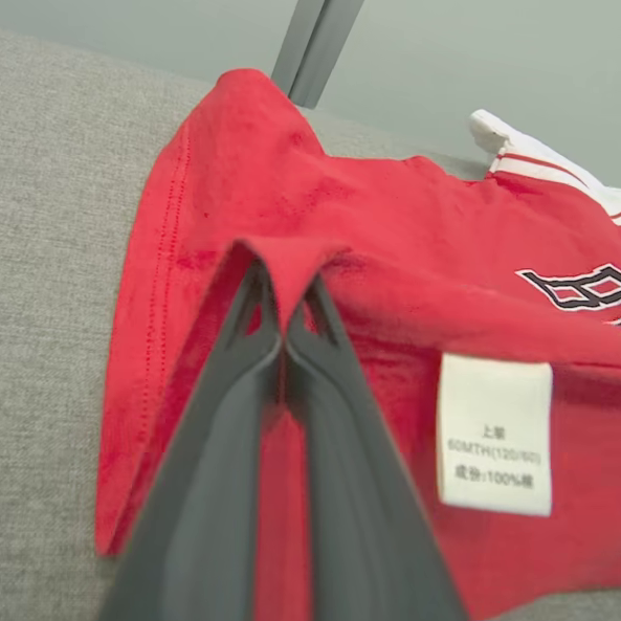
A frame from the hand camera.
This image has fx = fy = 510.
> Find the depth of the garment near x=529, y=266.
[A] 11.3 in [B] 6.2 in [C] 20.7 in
[A] 11.3 in
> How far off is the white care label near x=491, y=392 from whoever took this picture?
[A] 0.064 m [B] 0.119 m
[B] 0.119 m
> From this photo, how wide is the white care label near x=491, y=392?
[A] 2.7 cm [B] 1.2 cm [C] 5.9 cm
[A] 2.7 cm
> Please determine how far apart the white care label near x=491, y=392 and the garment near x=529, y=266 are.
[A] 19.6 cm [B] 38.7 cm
[A] 19.6 cm
